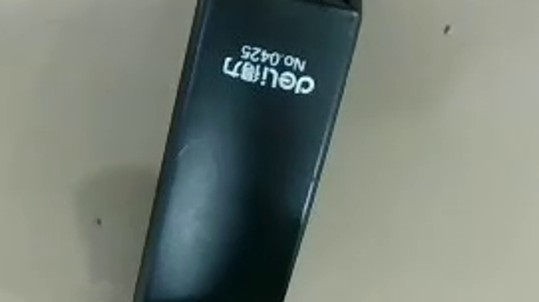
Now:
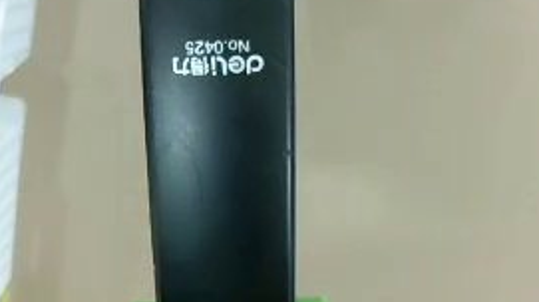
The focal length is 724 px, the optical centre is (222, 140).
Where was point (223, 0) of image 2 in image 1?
moved
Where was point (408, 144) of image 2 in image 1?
[533, 193]
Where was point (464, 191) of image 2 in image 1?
out of view
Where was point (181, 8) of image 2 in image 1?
moved
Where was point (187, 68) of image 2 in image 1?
moved
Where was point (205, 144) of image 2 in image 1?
moved
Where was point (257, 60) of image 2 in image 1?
moved
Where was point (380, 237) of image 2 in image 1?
out of view
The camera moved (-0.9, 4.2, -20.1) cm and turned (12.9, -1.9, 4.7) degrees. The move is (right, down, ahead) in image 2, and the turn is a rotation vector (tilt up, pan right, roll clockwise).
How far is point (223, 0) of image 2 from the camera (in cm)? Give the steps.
Same point in image 1: it moved, so can't triangulate
Depth by eye ≈ 11.4 cm
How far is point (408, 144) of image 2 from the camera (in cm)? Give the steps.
Same point in image 1: (533, 193)
Lens distortion: too large to triangulate
Depth by eye ≈ 36.3 cm
